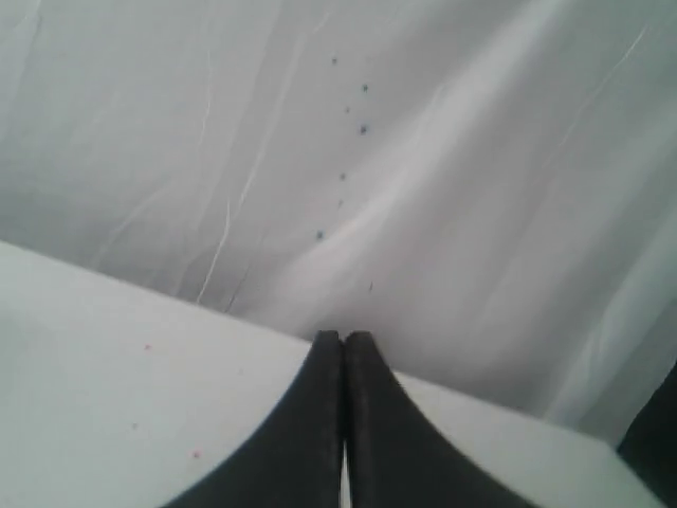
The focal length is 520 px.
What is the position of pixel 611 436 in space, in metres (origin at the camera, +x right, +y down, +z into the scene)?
(0.523, 0.393, 1.003)

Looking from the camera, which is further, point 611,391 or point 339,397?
point 611,391

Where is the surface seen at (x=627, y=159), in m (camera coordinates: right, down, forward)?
(0.458, -0.112, 0.829)

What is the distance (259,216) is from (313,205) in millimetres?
82

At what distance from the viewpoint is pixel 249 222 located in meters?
0.772

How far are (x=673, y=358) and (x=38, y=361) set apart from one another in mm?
1020

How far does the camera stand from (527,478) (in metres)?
0.733

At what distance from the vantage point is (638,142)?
0.823 meters

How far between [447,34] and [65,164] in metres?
0.554

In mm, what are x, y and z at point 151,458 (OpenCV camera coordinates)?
(-159, 195, 450)

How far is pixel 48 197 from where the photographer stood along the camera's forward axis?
72.1 cm

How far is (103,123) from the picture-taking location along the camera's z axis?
0.698 m

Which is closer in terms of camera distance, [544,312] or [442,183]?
[442,183]

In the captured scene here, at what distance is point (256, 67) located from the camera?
2.308 ft

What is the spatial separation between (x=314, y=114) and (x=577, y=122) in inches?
15.79

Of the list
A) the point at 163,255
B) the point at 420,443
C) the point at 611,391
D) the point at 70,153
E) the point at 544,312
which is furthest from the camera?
the point at 611,391

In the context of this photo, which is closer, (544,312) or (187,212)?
(187,212)

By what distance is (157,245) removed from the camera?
0.764 metres

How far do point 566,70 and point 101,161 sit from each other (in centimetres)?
67.5

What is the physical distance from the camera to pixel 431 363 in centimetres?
89.2

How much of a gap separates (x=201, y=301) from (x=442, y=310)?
1.278ft

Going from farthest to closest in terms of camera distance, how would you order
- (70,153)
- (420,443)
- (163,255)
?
1. (163,255)
2. (70,153)
3. (420,443)

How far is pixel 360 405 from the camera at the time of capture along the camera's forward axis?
0.085m
